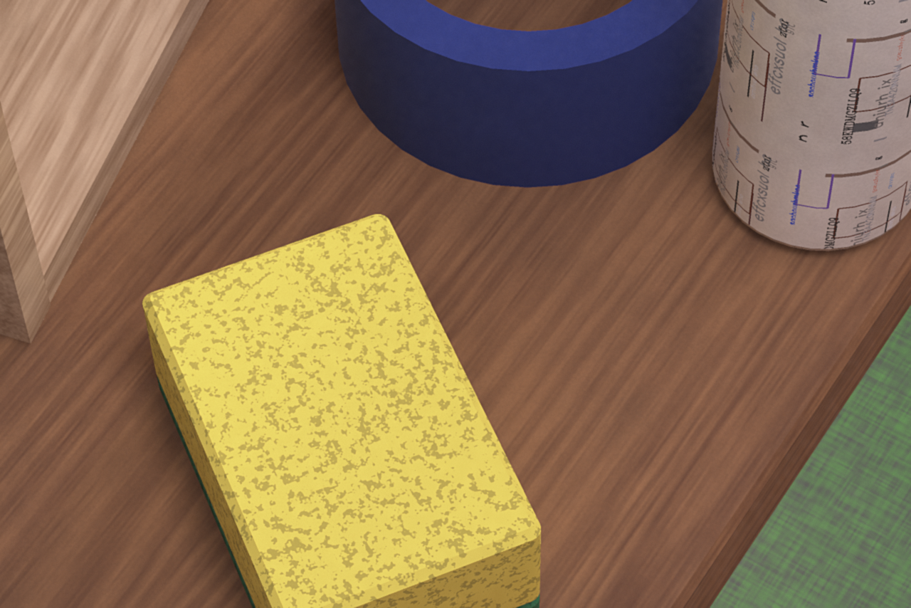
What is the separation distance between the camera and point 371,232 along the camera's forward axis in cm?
66.8

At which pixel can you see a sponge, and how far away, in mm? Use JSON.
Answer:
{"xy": [341, 432], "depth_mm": 638}

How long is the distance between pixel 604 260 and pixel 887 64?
0.10m

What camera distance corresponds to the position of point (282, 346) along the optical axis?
651mm

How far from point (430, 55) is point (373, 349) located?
0.264 feet

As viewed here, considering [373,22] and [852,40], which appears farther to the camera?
[373,22]

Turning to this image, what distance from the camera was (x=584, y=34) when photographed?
0.69 meters

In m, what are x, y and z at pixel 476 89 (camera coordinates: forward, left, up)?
(0.692, -0.005, 0.052)

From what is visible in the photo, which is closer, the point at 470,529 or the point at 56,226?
the point at 470,529

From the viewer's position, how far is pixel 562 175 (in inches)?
28.31

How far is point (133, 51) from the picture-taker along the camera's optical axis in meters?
0.73

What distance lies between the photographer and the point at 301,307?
65.7 centimetres

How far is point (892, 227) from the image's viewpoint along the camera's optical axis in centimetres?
70.8

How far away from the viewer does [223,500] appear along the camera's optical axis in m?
0.64

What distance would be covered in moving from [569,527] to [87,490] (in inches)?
4.52

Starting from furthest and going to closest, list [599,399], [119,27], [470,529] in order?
[119,27], [599,399], [470,529]

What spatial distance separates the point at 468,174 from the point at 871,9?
13.4 centimetres

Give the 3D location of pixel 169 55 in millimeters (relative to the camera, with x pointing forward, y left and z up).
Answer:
(738, 74, 64)
